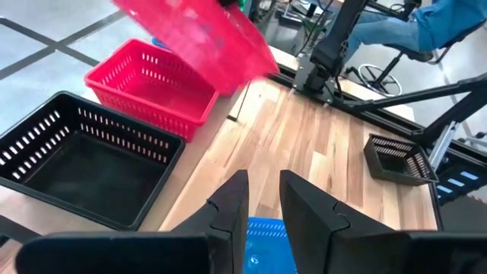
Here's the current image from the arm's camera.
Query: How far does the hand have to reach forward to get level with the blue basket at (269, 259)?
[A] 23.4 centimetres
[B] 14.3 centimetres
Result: A
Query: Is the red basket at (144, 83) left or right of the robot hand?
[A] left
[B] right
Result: A
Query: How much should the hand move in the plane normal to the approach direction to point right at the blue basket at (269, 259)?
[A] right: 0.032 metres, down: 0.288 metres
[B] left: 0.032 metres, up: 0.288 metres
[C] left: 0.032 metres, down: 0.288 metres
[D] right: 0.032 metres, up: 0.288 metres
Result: A
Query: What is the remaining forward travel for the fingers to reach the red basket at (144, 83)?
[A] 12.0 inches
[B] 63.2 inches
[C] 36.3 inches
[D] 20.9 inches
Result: A
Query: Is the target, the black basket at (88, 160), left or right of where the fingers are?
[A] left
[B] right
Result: A
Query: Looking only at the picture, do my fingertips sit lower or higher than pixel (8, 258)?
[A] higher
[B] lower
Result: A
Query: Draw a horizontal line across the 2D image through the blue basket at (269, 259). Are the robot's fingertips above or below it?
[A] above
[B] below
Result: A
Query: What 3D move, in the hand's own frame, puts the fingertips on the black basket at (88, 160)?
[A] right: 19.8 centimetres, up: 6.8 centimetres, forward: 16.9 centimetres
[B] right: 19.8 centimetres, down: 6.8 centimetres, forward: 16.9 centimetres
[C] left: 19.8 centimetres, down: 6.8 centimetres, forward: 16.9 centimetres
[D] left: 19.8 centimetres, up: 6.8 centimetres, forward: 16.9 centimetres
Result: C
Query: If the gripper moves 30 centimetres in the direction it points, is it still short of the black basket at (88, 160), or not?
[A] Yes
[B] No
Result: B
